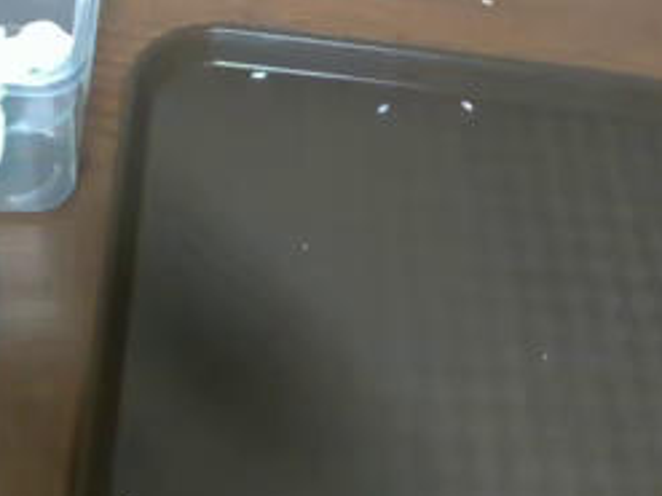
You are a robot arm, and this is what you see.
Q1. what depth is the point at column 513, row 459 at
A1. 37.5 centimetres

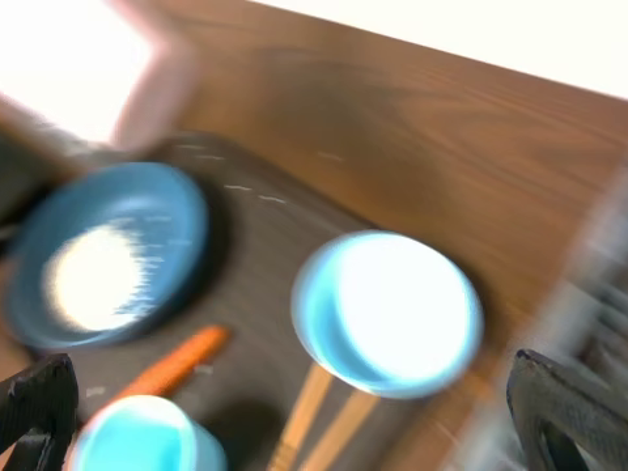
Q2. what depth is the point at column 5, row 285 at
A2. 41.0 centimetres

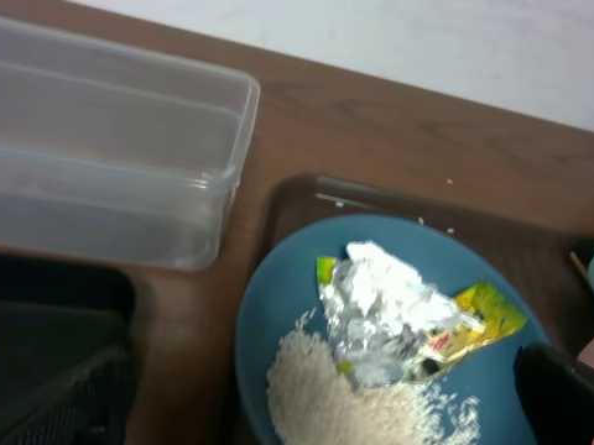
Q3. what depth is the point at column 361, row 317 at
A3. 26.2 centimetres

